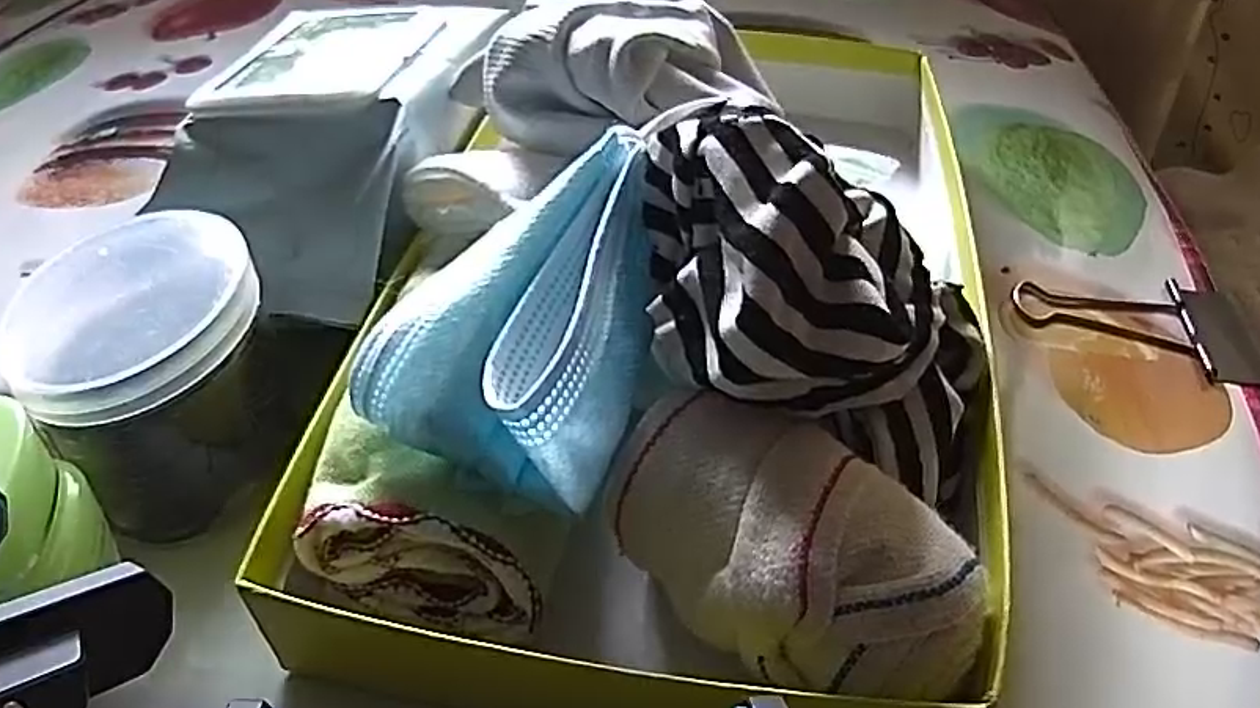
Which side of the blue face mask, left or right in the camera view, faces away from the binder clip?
left
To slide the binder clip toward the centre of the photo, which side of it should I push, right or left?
right
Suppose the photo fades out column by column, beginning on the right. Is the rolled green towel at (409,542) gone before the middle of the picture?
no
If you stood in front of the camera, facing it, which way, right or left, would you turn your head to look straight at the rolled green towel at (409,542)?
right
